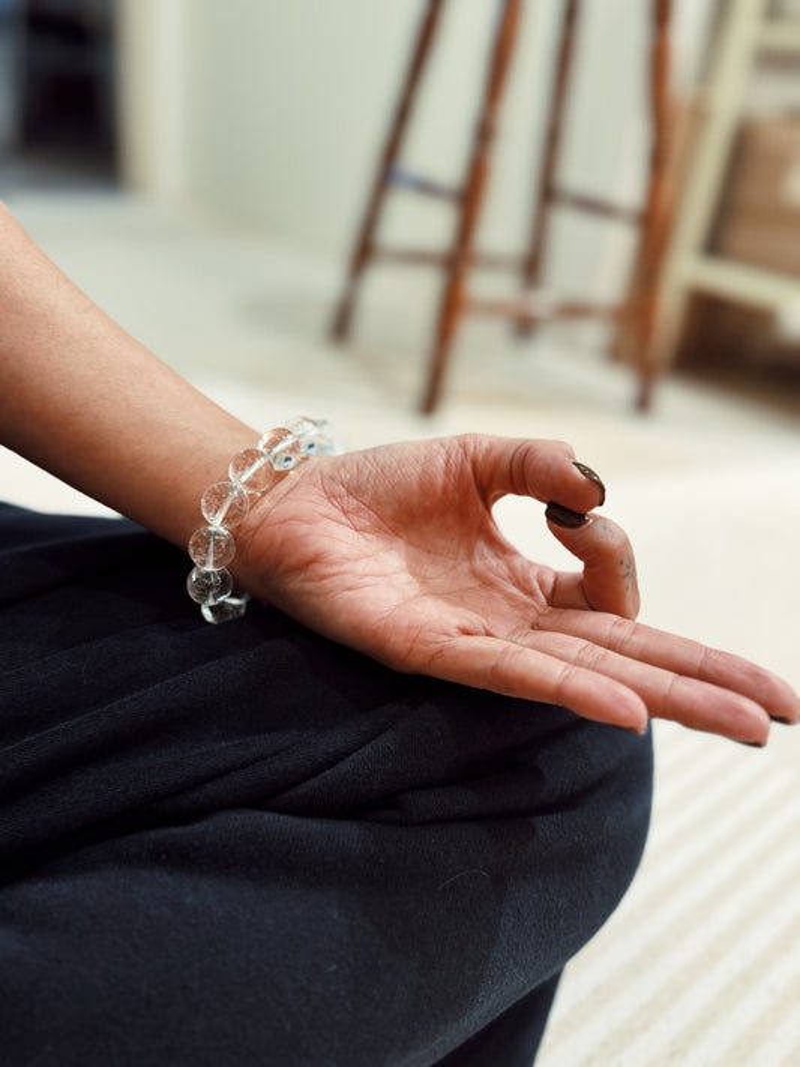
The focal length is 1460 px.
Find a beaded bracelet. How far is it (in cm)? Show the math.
Location: (237, 507)
Edge pixels: (195, 602), (299, 416)
Size in pixels = sqrt((299 - 195)^2 + (602 - 416)^2) = 213 px
Actual size: about 6.3 cm
Depth = focal length * actual size / size in pixels = 1460 * 6.3 / 213 = 43.2 cm
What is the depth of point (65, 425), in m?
0.43
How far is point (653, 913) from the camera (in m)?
0.53
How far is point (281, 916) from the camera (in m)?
0.35
